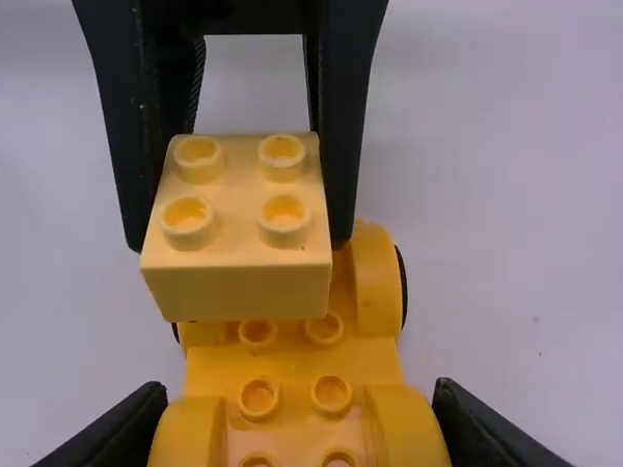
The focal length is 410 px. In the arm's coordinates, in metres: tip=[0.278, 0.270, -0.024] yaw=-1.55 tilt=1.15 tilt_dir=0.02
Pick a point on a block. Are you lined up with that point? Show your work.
Block: pixel (238, 248)
Spot straight below the gripper: (299, 403)
Error right in the picture ≈ -0.011 m
Error up in the picture ≈ 0.013 m
Picture right, in the arm's axes = (cos(yaw), sin(yaw)) = (cos(-1.55), sin(-1.55)) = (0.021, -1.000)
Picture up, in the arm's axes = (-sin(yaw), cos(yaw)) = (1.000, 0.021)
Move = error right * picture right + error up * picture up = -0.011 * (0.021, -1.000) + 0.013 * (1.000, 0.021) = (0.013, 0.011) m
Target = tip + move = (0.278, 0.270) + (0.013, 0.011) = (0.291, 0.281) m
Length of the move = sqrt(0.013^2 + 0.011^2) = 0.017 m
Lined up (within 0.02 m)? 0.017 < 0.02, so yes
